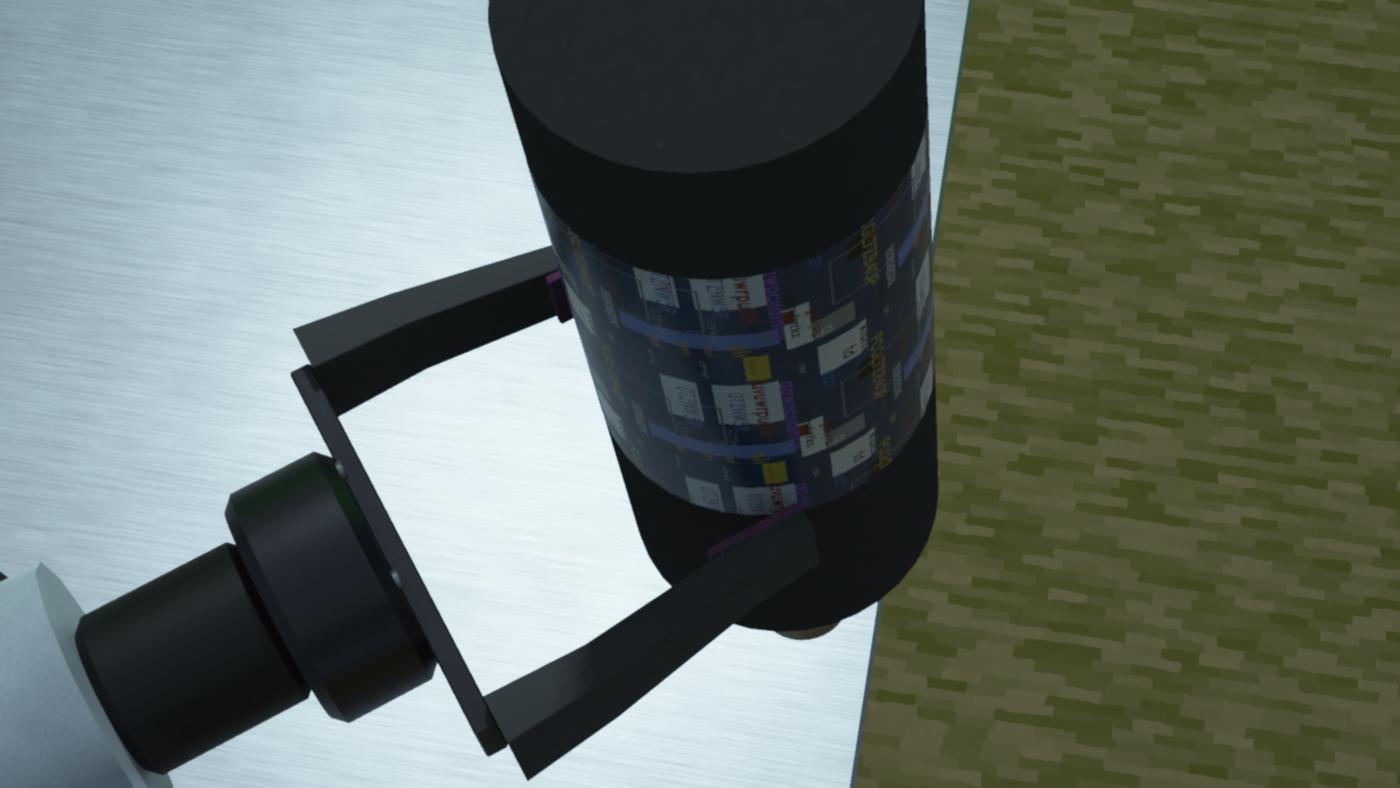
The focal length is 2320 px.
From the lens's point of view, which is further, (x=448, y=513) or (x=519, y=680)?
(x=448, y=513)

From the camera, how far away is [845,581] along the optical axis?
62.6cm

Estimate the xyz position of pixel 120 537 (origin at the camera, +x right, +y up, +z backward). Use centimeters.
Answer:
(-23.1, -5.7, -92.2)

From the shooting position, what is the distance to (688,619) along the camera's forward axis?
0.557 m

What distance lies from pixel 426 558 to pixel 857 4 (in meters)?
0.500

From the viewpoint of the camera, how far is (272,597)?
550 mm

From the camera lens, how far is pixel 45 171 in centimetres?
101.6

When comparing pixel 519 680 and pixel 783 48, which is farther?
pixel 519 680

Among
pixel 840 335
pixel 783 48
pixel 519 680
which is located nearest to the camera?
pixel 783 48

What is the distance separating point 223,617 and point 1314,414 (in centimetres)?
152.2

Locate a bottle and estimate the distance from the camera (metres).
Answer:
(746,268), 0.475 metres

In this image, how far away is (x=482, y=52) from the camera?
1051mm

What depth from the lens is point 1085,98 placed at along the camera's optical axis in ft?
6.949

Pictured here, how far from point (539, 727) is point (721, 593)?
54 millimetres

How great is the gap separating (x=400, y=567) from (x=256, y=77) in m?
0.520

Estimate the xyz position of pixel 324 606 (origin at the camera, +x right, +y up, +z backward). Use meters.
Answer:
(-0.089, -0.051, -0.551)

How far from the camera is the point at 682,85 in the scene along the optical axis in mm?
454

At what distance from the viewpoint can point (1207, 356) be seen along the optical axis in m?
1.973
